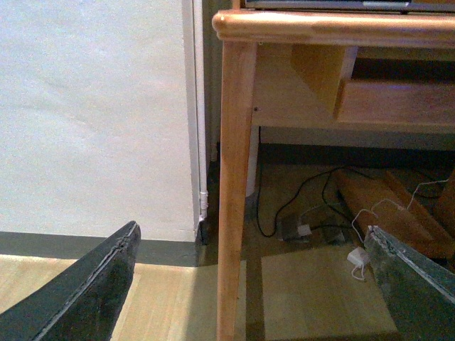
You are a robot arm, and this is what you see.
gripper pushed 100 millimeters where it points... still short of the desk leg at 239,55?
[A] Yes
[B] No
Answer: [A]
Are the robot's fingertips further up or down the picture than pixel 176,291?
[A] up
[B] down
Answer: [A]
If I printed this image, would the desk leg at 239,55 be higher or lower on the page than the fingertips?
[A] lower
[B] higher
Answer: [B]
